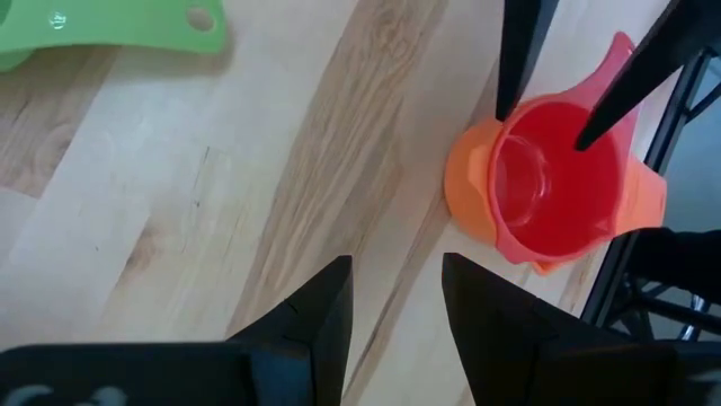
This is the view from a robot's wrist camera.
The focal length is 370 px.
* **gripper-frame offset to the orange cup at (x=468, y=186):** Right by 2in, up by 0in and forward by 3in
